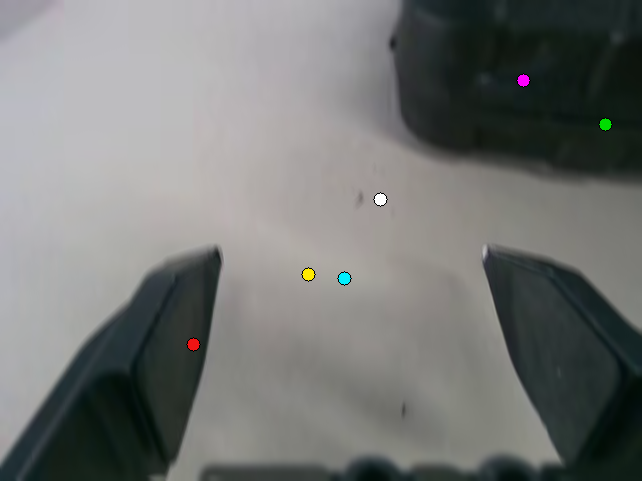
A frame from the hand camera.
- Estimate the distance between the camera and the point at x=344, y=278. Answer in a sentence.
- In this image, the depth of the point at x=344, y=278 is roughly 12.8 cm.
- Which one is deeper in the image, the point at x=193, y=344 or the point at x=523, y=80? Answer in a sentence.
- Looking at the point at x=523, y=80 and the point at x=193, y=344, the one further back is the point at x=523, y=80.
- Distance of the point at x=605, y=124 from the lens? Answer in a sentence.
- The range from the camera to the point at x=605, y=124 is 12.7 cm.
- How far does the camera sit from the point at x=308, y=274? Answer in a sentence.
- Measured from the camera, the point at x=308, y=274 is 12.8 cm away.
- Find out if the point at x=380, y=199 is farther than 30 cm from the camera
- no
